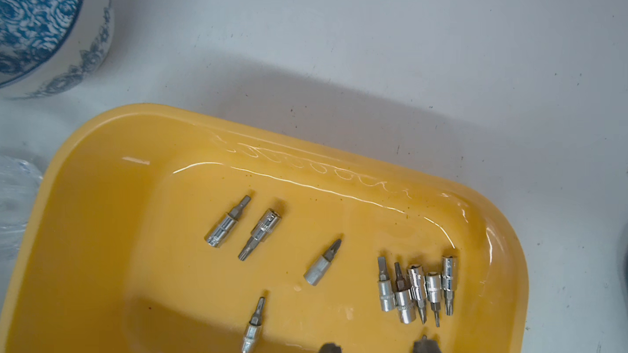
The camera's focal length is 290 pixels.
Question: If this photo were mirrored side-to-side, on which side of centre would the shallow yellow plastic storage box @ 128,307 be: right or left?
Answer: Right.

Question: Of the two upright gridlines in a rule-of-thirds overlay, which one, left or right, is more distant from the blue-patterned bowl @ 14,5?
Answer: Right.

